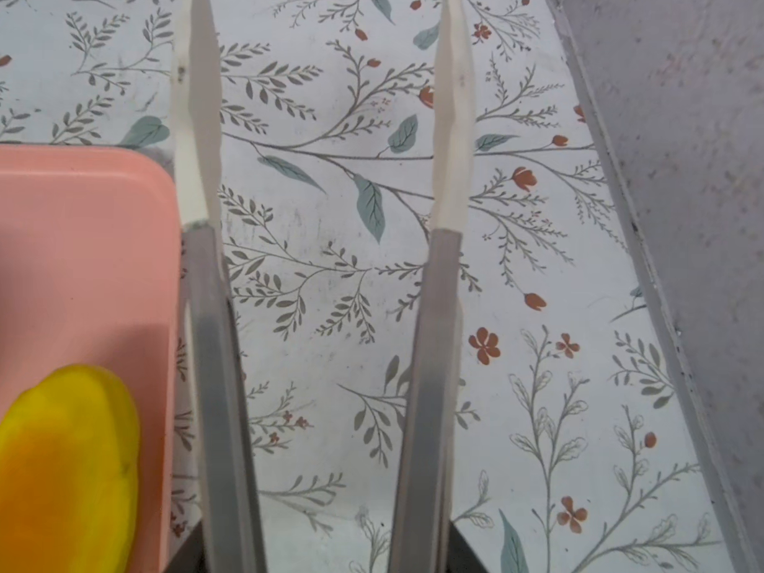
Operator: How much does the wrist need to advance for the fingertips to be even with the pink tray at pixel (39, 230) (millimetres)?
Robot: Roughly 130mm ahead of the tips.
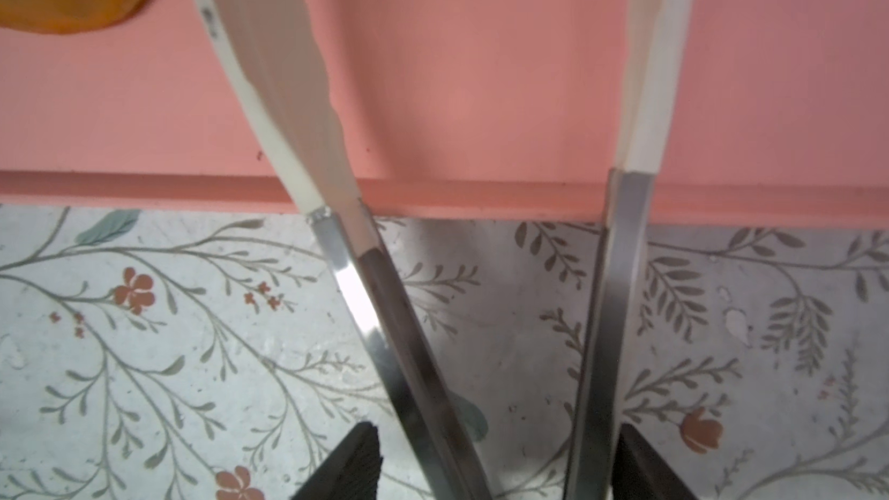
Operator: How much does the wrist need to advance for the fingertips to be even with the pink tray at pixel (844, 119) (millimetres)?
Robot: Roughly 34mm ahead of the tips.
